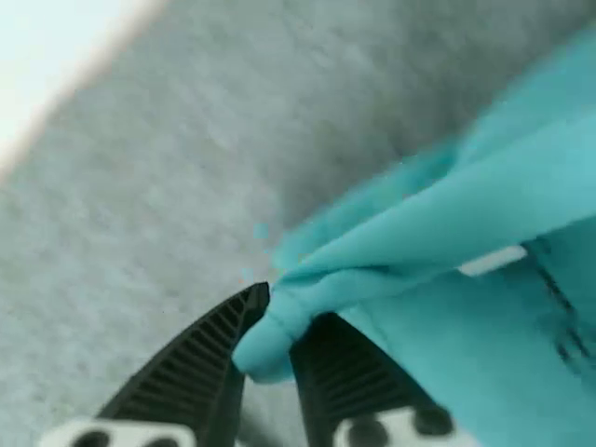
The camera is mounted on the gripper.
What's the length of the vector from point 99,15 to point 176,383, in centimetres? about 19.9 centimetres
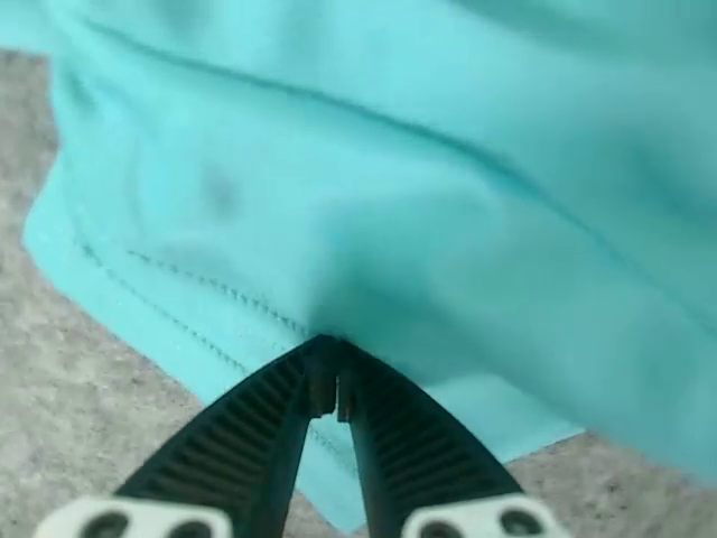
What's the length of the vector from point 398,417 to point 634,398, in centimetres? about 5.7 centimetres
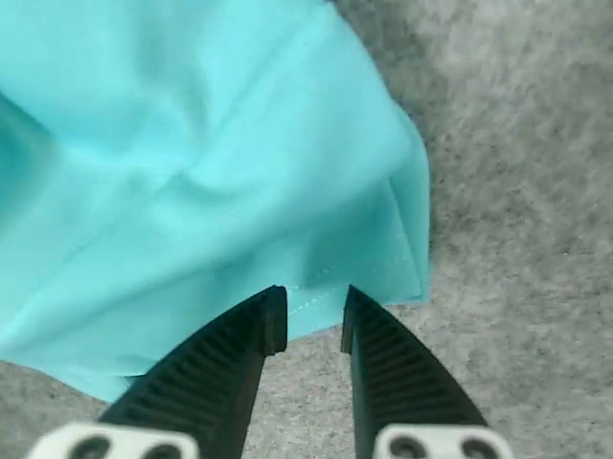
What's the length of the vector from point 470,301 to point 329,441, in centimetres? about 8.8 centimetres
